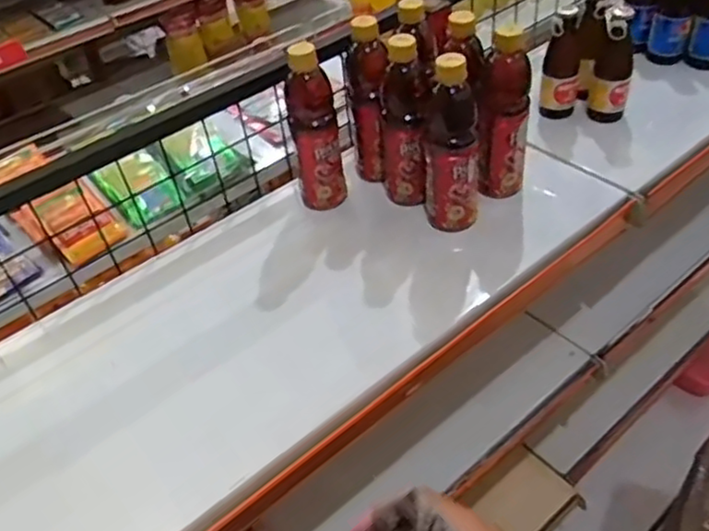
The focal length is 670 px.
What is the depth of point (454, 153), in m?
0.67
